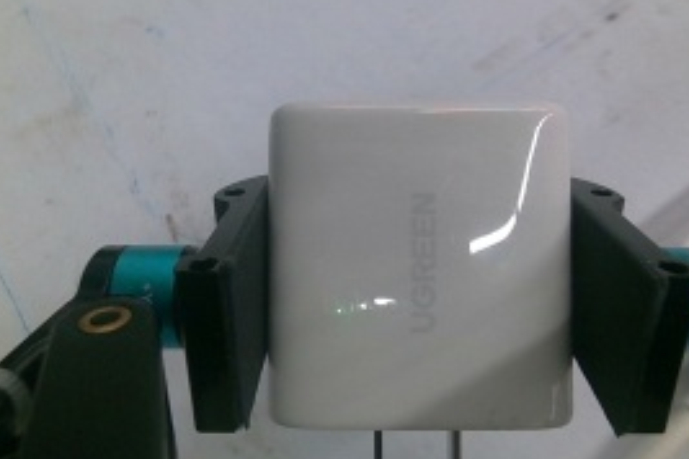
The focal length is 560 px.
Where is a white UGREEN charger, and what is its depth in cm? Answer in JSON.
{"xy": [419, 194], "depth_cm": 8.7}
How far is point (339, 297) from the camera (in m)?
0.088
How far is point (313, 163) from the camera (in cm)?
8.9
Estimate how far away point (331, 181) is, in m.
0.088
